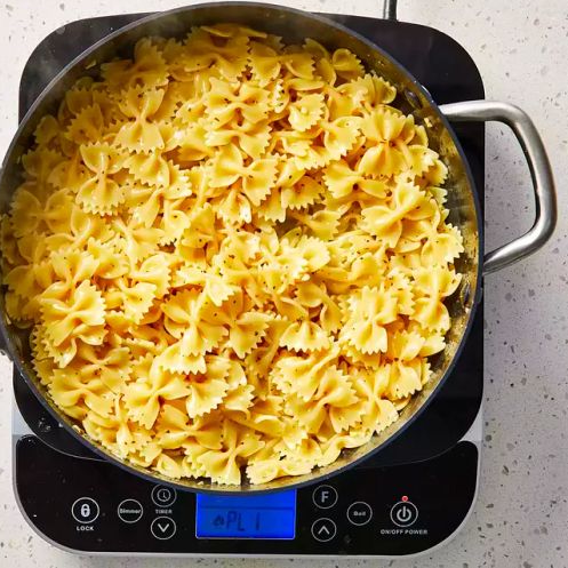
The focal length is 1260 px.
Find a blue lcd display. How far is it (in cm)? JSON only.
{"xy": [246, 517], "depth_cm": 79.1}
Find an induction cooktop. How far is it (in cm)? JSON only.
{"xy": [301, 517], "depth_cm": 79.3}
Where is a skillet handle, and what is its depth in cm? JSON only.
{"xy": [534, 167], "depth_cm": 72.6}
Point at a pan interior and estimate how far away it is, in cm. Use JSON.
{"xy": [290, 33], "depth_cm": 77.2}
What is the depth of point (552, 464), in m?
0.830
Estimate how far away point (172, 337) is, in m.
0.778
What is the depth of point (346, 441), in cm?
75.2
